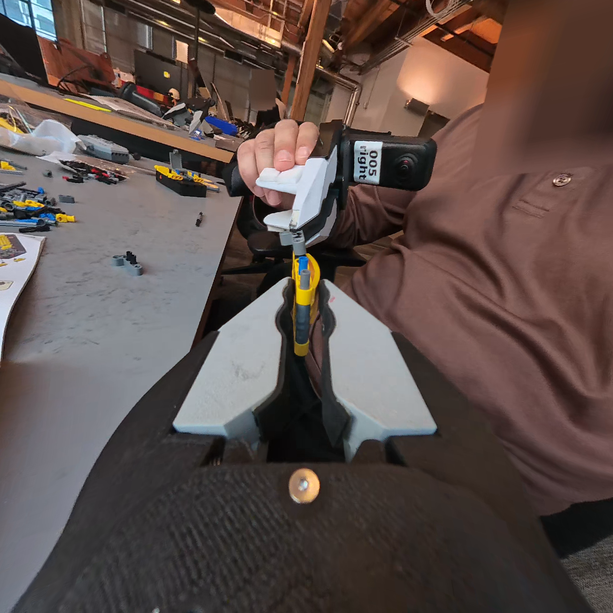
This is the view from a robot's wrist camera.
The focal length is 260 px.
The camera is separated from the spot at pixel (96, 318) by 191 mm.
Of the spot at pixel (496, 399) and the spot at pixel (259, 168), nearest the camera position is the spot at pixel (496, 399).
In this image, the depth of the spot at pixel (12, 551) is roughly 91 mm.
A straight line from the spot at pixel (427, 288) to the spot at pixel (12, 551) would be 299 mm long.
